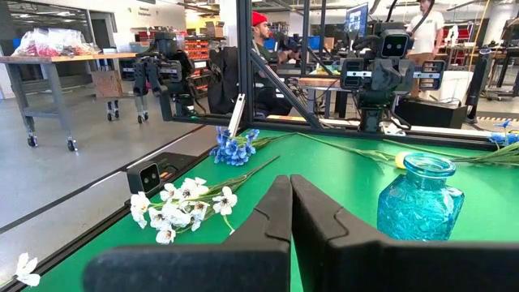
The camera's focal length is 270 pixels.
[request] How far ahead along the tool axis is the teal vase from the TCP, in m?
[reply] 0.12 metres
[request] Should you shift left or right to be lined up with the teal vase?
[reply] right
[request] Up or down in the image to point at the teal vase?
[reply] down
